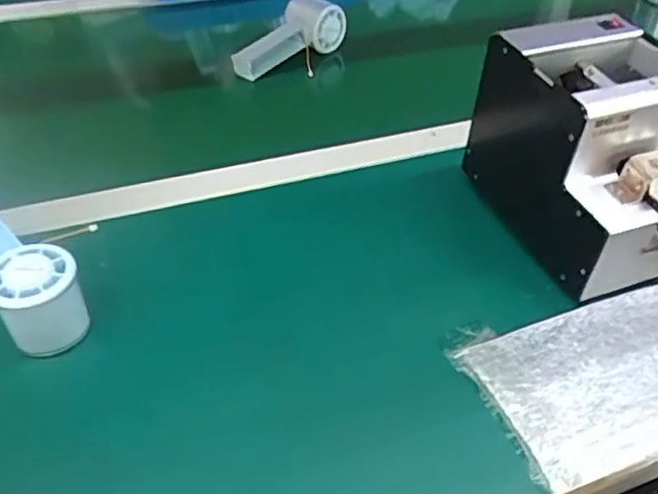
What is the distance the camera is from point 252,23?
963 millimetres

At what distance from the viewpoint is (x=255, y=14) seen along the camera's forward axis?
93.9 centimetres

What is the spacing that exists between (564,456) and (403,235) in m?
0.26

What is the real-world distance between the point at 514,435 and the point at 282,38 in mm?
531

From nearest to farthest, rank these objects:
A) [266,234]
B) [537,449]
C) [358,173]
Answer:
1. [537,449]
2. [266,234]
3. [358,173]

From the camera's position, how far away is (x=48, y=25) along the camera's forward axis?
2.833ft

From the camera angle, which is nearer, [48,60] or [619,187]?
[619,187]

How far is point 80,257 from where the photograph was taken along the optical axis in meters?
0.51

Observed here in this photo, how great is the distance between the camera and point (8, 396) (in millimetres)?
448

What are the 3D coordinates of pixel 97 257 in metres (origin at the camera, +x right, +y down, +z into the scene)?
(-0.184, 0.009, 0.514)

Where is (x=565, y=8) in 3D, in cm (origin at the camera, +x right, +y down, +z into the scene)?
(40.9, -41.2, 108.4)

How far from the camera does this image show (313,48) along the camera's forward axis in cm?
78.3

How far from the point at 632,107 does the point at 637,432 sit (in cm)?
22.3

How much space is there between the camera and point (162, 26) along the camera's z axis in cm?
91.8

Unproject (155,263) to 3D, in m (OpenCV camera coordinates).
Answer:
(-0.143, 0.013, 0.530)

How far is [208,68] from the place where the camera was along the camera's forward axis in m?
0.98

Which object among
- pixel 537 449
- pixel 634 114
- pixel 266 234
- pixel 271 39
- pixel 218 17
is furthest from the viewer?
pixel 218 17

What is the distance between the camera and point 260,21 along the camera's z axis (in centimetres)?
95.9

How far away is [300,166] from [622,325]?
322mm

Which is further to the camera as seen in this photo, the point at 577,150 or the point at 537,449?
the point at 577,150

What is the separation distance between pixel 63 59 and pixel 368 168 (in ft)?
1.96

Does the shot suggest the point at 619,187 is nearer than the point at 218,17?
Yes

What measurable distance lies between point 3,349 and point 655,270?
50.1cm
